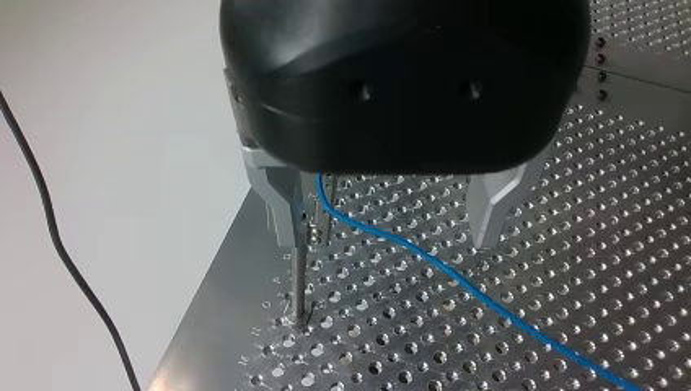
[request] I'd like the distance from the camera to point (188, 80).
(1) 49.5cm
(2) 11.0cm
(3) 18.2cm
(4) 30.0cm
[reply] 1
[request] Taking depth into account, what's the distance between point (584, 116) and point (90, 153)?
(1) 94.8cm
(2) 45.5cm
(3) 65.7cm
(4) 136.7cm
[reply] 2
[request] what is distance of point (5, 245) to the camera
(1) 23.2cm
(2) 37.4cm
[reply] 2
[request] What depth would a depth sensor at the camera report for point (343, 274)?
(1) 71.7cm
(2) 36.8cm
[reply] 2
[request] Along the optical axis, what's the offset from point (349, 302) to point (90, 153)?
(1) 16.2cm
(2) 7.8cm
(3) 3.7cm
(4) 33.7cm
[reply] 2
[request] Tell me how far it is between point (343, 274) and point (349, 302).
[reply] 2.6cm
[request] What's the camera depth reading for point (584, 116)?
(1) 48.2cm
(2) 28.5cm
[reply] 1
[request] Please determine how far apart point (188, 80) and point (450, 240) are.
(1) 18.9cm
(2) 49.1cm
(3) 30.5cm
[reply] 3
